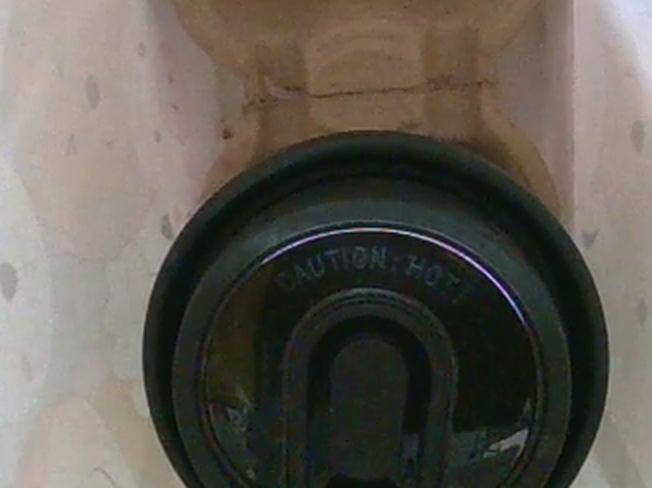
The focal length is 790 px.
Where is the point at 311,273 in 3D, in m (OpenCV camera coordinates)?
(-0.003, 0.005, 0.135)

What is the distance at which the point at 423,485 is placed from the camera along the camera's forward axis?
0.459 ft

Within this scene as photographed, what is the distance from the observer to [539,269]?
0.465 feet

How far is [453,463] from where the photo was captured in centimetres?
14.2

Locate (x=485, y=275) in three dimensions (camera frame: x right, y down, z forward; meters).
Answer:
(0.027, 0.005, 0.135)

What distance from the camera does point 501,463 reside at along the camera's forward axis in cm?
14.2

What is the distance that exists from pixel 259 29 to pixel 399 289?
0.421ft

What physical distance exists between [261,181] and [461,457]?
0.062 meters

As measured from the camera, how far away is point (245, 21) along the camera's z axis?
234 mm

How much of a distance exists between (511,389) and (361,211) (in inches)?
1.64

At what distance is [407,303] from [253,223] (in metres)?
0.031

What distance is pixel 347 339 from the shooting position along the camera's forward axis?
0.135m

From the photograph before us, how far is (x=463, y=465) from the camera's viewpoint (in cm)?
14.2

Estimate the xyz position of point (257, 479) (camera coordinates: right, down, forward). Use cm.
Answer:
(-1.3, 4.3, 14.4)

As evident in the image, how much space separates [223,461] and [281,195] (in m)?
0.050

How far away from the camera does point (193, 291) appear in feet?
0.480

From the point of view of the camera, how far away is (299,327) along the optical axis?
0.440 feet
